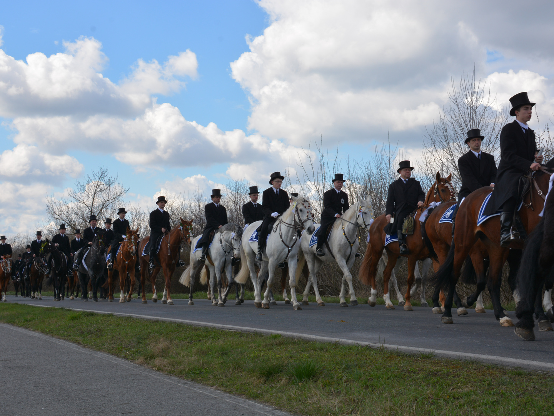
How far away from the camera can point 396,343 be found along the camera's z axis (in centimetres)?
639

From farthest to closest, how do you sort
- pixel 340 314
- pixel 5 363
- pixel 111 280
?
pixel 111 280 → pixel 340 314 → pixel 5 363

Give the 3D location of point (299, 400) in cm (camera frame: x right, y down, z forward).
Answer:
(18, 157, 437)

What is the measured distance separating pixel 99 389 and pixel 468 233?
5752 mm

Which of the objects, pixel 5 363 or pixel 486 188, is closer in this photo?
pixel 5 363

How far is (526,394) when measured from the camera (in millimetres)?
3782

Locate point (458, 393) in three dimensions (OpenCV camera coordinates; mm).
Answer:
(1349, 1381, 3967)

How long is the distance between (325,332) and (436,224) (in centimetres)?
378

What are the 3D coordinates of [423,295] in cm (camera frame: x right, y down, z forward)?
(356, 211, 1291)

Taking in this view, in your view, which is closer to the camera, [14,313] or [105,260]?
[14,313]

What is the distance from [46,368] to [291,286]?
7.34 meters

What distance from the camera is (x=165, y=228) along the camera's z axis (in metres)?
17.9

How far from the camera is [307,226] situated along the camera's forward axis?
1248 cm

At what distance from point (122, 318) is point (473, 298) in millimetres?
6943

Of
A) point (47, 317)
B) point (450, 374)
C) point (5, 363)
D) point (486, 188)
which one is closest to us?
point (450, 374)

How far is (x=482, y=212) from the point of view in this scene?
7797 mm

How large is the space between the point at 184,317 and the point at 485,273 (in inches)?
240

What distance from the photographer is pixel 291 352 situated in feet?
19.7

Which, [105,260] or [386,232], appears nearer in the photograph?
[386,232]

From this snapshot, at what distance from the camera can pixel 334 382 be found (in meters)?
4.73

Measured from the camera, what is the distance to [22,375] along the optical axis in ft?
19.4

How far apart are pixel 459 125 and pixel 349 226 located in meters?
6.51

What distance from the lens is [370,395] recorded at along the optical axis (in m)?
4.16
